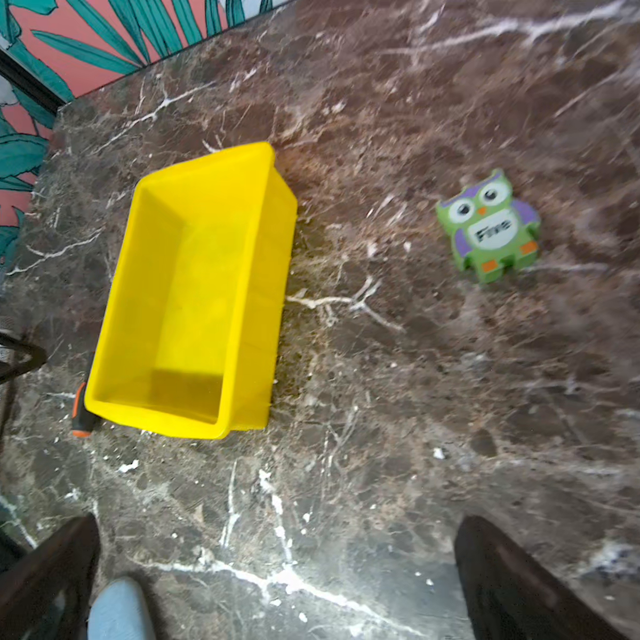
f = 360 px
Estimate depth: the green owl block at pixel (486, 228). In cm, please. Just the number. 25.9
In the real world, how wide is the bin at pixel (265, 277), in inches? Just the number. 7.1
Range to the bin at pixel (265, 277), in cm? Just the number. 31.2
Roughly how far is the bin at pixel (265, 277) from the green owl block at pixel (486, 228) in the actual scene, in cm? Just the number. 17.1
